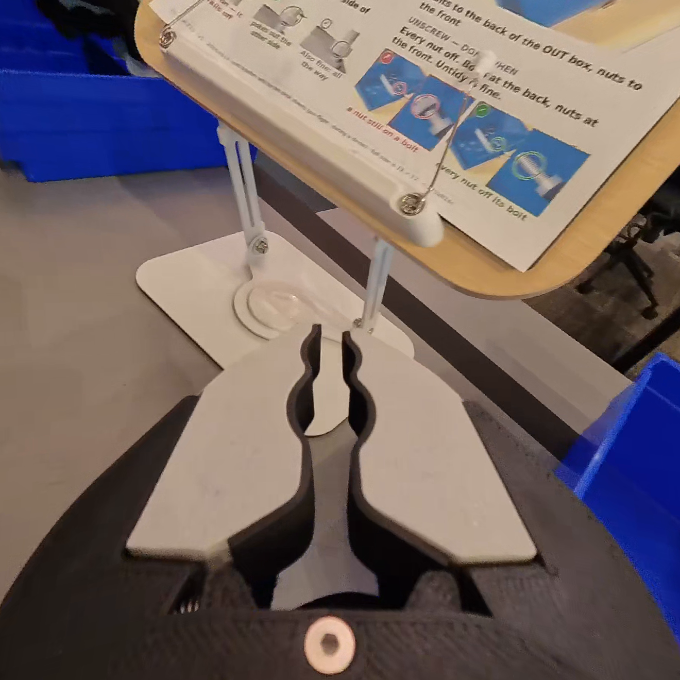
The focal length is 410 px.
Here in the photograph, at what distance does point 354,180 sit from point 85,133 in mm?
343

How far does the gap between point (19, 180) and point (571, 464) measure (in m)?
0.543

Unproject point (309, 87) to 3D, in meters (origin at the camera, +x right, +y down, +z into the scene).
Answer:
(-0.018, -0.145, 0.243)

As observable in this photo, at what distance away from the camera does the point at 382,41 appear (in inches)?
9.39

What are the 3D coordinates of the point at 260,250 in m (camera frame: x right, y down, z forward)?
(-0.078, -0.086, 0.403)

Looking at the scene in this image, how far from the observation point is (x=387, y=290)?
457 millimetres

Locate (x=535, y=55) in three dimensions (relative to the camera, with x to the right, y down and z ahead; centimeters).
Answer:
(9.7, -14.1, 21.4)

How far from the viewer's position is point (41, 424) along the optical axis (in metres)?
0.249

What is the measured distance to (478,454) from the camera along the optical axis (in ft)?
0.267

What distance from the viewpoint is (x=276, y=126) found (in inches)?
8.71

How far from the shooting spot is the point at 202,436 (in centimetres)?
8.4

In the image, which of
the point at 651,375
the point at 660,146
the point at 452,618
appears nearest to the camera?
the point at 452,618

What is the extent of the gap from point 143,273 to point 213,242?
83 millimetres

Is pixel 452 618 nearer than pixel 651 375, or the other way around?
pixel 452 618

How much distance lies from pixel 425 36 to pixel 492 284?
144mm

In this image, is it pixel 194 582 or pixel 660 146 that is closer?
pixel 194 582

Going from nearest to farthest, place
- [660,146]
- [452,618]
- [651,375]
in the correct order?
[452,618], [660,146], [651,375]

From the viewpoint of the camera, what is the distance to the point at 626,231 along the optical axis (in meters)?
3.256

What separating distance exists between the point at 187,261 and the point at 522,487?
372 millimetres

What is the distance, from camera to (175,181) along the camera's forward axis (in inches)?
19.07

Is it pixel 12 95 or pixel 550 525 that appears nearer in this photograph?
pixel 550 525

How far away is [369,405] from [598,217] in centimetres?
16.4

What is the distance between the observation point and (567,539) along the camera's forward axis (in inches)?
2.62
